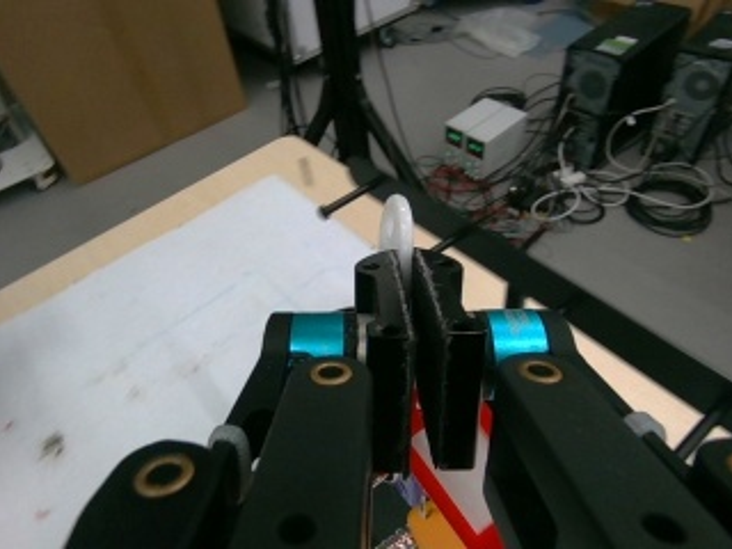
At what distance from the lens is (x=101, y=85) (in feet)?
5.55

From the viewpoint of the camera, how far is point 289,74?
120.8 centimetres

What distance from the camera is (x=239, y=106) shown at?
2.07 m

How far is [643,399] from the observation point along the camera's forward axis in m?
0.40

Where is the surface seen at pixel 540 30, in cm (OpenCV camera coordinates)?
(79.7, -111.3, 227.9)

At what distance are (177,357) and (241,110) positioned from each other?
72.19 inches

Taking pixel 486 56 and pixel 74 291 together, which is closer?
pixel 74 291

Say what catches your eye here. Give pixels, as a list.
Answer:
- black bar [346, 200]
- white ring [394, 229]

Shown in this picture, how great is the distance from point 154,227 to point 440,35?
217.0 centimetres

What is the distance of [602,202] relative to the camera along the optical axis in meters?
1.49

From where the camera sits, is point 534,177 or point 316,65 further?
point 316,65

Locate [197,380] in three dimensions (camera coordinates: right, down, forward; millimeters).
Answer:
(-148, 94, 433)

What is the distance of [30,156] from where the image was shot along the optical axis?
1.86 metres

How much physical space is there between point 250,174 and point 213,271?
193 mm

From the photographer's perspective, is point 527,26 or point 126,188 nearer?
point 126,188

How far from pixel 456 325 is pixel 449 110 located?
1.96m

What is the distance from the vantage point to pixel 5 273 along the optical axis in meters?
1.55

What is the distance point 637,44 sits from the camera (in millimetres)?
1366
